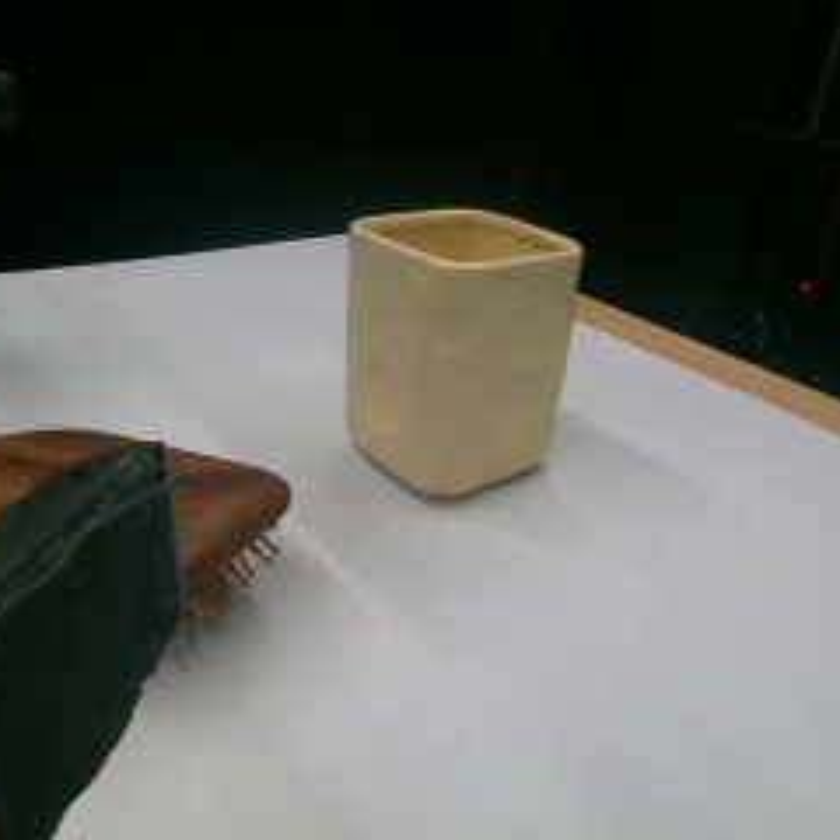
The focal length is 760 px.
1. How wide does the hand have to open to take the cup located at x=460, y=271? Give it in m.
0.097 m, roughly.
